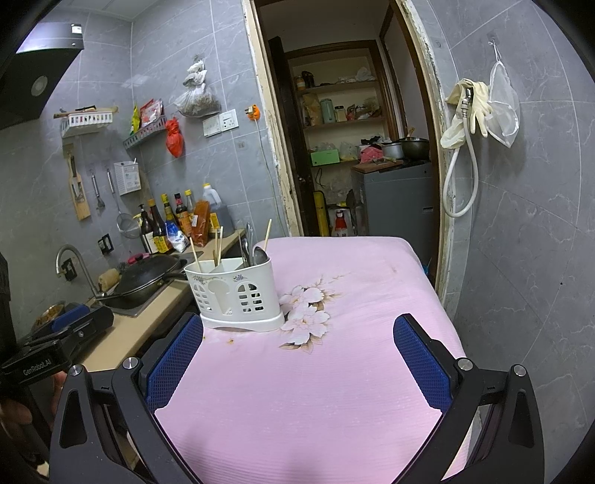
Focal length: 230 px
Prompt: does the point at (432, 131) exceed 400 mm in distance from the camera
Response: yes

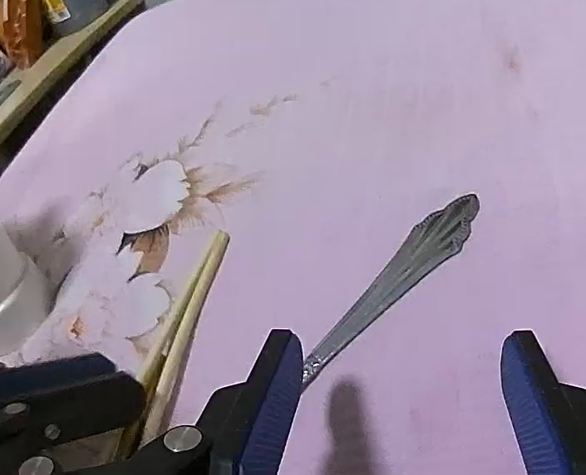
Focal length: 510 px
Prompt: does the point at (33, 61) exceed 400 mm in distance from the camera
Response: yes

